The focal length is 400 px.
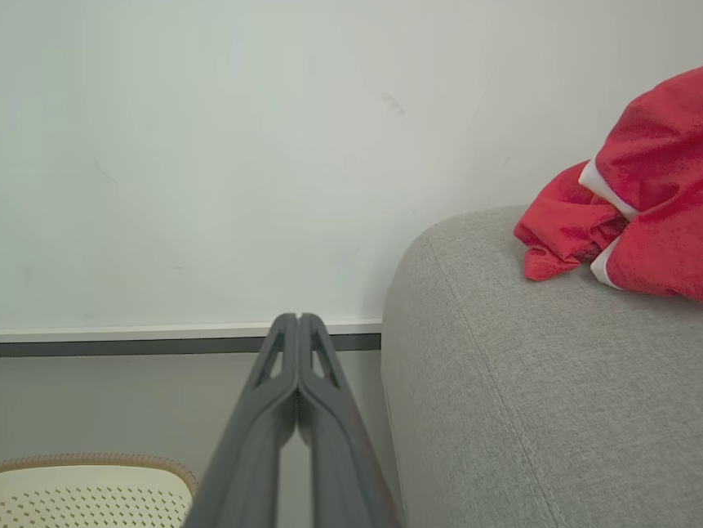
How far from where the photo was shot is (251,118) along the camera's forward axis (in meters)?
0.54

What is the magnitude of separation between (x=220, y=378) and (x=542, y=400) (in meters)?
0.58

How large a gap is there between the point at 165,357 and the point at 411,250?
0.54m

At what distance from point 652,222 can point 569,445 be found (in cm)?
17.1

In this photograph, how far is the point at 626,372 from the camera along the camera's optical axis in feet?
0.83

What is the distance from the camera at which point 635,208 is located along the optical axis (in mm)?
314

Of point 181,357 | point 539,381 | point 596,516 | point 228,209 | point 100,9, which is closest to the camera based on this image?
point 596,516

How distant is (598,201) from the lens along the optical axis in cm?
33.3

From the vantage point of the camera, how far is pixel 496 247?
396 mm

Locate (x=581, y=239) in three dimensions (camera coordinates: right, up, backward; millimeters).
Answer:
(172, 18, -324)

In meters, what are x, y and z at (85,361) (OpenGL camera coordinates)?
(-0.533, -0.193, -0.720)

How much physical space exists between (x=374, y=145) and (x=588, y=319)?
37.3cm

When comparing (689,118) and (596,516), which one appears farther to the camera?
(689,118)

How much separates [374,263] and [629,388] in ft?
1.50

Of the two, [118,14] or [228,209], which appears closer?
[118,14]

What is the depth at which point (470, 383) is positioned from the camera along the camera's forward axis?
0.29 metres

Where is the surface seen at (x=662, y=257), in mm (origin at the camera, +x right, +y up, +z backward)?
(202, 4, -281)

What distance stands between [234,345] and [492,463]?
58.8cm

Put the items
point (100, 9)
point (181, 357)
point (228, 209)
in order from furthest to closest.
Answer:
point (181, 357) → point (228, 209) → point (100, 9)

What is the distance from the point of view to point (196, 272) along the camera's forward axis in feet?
2.17

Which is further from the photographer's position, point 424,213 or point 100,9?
point 424,213

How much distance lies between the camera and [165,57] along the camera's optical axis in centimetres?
49.7

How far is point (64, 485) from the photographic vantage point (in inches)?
15.83
